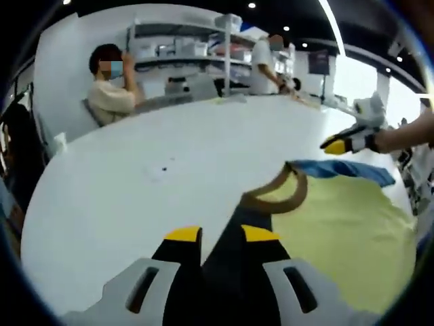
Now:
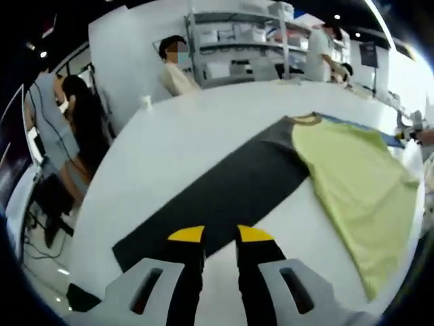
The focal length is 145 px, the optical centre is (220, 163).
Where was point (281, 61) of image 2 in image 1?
[222, 76]
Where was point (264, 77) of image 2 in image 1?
[201, 94]
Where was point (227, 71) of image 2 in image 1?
[162, 90]
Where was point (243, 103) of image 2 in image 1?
[165, 144]
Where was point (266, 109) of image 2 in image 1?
[200, 154]
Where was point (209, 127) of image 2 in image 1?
[107, 212]
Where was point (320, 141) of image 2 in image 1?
[303, 228]
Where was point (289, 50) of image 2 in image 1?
[231, 64]
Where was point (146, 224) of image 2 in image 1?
out of view
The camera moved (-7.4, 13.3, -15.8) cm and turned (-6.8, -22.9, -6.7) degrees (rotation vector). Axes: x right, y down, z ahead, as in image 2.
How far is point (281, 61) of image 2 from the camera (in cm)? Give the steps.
Same point in image 1: (222, 76)
Lens distortion: too large to triangulate
Depth ≈ 226.0 cm
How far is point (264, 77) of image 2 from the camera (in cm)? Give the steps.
Same point in image 1: (201, 94)
Lens distortion: too large to triangulate
Depth ≈ 156.8 cm
